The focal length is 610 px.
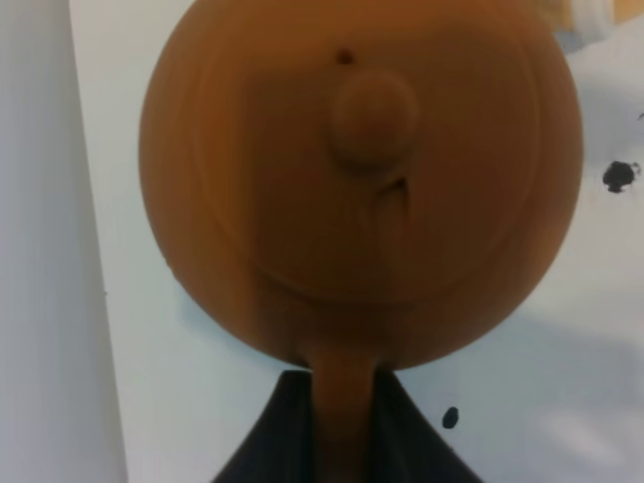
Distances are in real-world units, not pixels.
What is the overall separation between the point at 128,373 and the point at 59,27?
0.19 m

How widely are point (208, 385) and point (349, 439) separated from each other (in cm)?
23.3

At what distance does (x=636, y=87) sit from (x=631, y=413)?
10.7cm

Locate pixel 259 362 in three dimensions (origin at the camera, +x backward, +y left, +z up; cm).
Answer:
(-29.6, 3.0, -6.0)

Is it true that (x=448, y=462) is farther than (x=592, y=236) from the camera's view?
No

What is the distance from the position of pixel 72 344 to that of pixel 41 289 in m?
0.04

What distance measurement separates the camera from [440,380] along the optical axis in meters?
0.24

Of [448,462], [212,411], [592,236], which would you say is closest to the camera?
[448,462]

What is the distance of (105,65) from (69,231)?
0.10m

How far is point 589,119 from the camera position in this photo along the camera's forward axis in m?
0.20

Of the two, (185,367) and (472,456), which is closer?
(472,456)

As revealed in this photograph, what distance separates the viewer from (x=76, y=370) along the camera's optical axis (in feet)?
1.19

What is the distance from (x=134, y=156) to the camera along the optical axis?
1.048 feet

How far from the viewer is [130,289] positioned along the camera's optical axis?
33.4 centimetres

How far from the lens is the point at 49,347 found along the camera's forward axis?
14.13 inches

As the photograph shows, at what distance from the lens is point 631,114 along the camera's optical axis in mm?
196

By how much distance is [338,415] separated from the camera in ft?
0.31

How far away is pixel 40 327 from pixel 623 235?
30.7cm

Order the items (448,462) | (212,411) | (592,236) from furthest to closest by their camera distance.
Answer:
(212,411) > (592,236) > (448,462)

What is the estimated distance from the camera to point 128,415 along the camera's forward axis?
346 millimetres

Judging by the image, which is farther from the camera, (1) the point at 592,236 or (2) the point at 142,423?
(2) the point at 142,423

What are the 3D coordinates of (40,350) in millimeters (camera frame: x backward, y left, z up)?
(-358, 162, -65)

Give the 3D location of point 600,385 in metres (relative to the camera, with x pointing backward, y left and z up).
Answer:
(-0.211, -0.096, -0.050)
